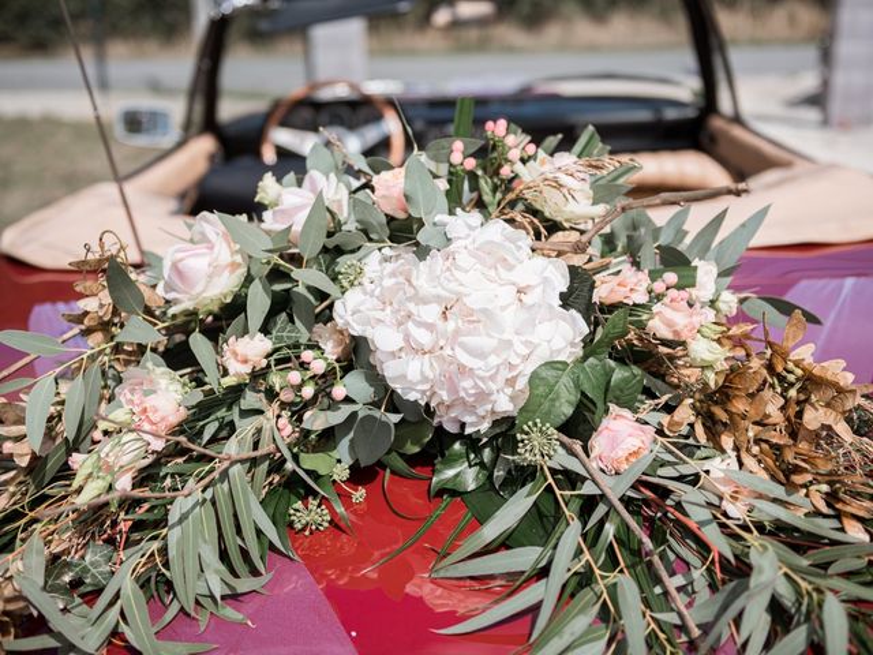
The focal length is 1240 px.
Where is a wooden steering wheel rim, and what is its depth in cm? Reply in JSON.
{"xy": [313, 89], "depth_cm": 364.9}
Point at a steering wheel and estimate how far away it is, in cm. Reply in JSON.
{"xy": [341, 133], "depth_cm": 348.1}
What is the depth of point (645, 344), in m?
1.84
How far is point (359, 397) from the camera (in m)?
1.82
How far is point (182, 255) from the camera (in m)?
1.85
